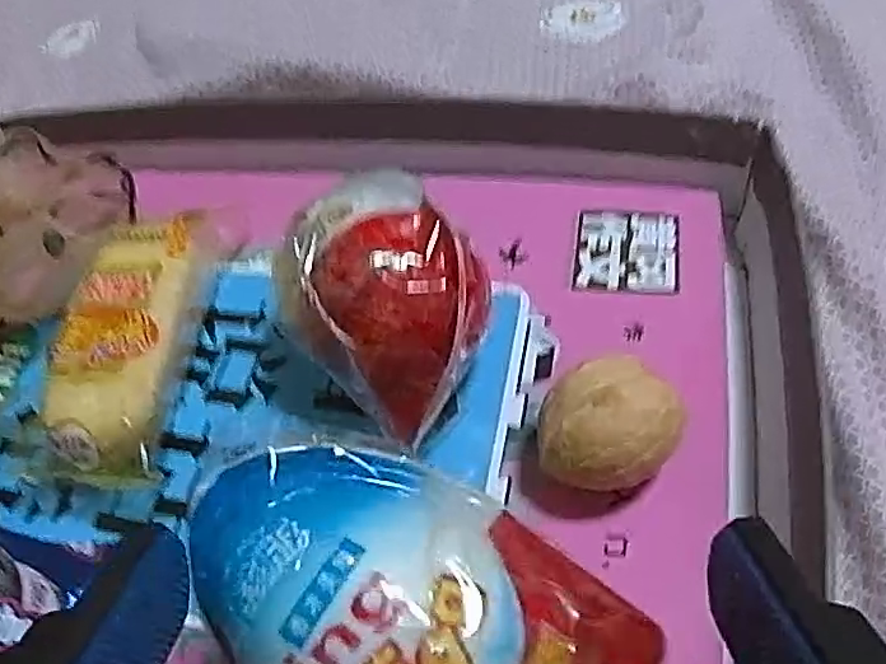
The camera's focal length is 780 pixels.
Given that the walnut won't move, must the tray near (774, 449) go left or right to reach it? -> left
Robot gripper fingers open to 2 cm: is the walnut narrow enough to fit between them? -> No
